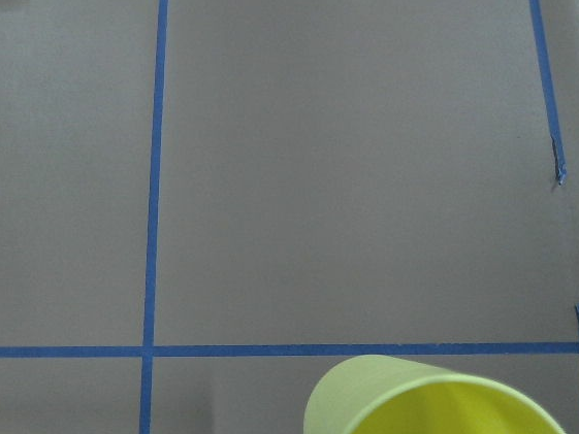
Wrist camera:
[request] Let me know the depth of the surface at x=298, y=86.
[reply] 49.8 centimetres
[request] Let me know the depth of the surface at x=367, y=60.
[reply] 50.2 centimetres
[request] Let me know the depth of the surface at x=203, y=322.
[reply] 45.0 centimetres
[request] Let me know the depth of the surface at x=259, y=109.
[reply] 49.4 centimetres
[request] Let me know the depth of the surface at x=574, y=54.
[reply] 49.6 centimetres
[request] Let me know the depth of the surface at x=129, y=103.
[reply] 49.9 centimetres
